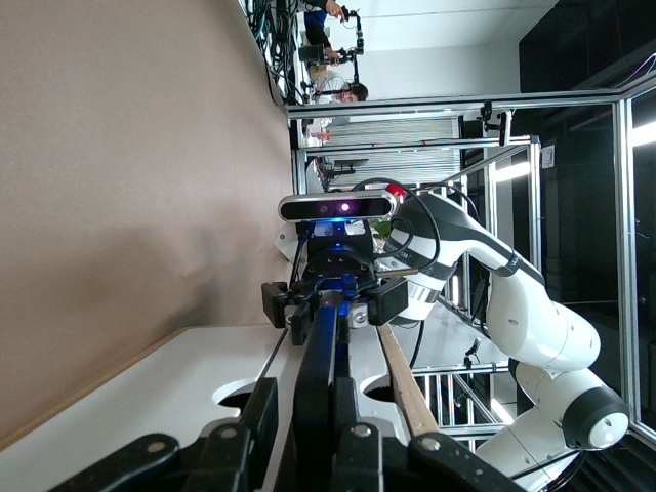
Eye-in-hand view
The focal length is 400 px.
I want to know how far the spot at pixel column 312, row 380 is from the spot at pixel column 231, row 379. Answer in cm. Reply in plain English.
A string stretched from the spot at pixel column 312, row 380 to the spot at pixel column 231, row 379 would measure 13.4 cm.

Okay, the spot at pixel column 491, row 124 versus the spot at pixel column 199, row 259: which one's closer to the camera? Reply in plain English.
Measured from the camera, the closer of the spot at pixel column 491, row 124 and the spot at pixel column 199, row 259 is the spot at pixel column 199, row 259.

How far from the camera would you say the spot at pixel column 279, row 157 is, in cm? Reply in plain English.
The depth of the spot at pixel column 279, row 157 is 118.7 cm.

Please tell me whether the spot at pixel column 393, row 418 or the spot at pixel column 231, row 379 is farther from the camera. Reply in plain English.
As for the spot at pixel column 393, row 418 and the spot at pixel column 231, row 379, the farther away is the spot at pixel column 231, row 379.

What's the depth to the spot at pixel column 298, row 431, in cm? Reply in plain English.
The range from the camera to the spot at pixel column 298, row 431 is 13.1 cm.

In three-dimensional space, how far apart are the spot at pixel column 393, row 418 and the spot at pixel column 491, row 124, in cm? Reply in plain English.
The real-world distance between the spot at pixel column 393, row 418 and the spot at pixel column 491, row 124 is approximately 137.2 cm.

Let me know whether the spot at pixel column 312, row 380 is farther from the camera than 10 cm. Write 1 for yes and 0 for no.
1

